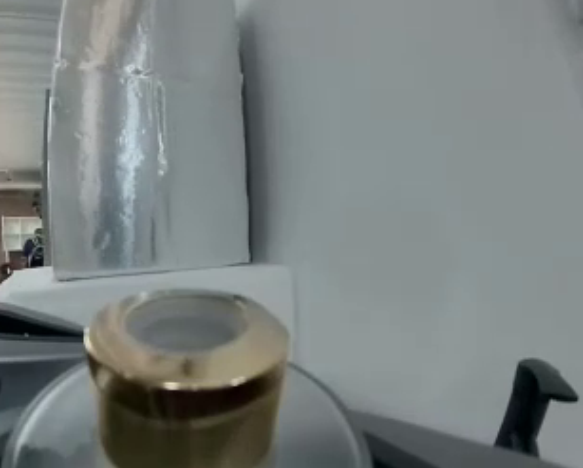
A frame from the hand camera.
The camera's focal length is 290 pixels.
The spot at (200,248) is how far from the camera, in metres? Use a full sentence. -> In this image, the depth of the spot at (200,248) is roughly 0.465 m.
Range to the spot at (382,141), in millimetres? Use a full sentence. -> The spot at (382,141) appears at a camera distance of 439 mm.
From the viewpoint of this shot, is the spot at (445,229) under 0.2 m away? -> no
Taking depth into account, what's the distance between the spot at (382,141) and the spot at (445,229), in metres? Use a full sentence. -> The distance separating the spot at (382,141) and the spot at (445,229) is roughly 0.152 m.
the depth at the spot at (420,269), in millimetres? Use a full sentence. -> The distance from the camera to the spot at (420,269) is 400 mm.
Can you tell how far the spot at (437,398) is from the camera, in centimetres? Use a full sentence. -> Relative to the camera, the spot at (437,398) sits at a depth of 36.1 cm.
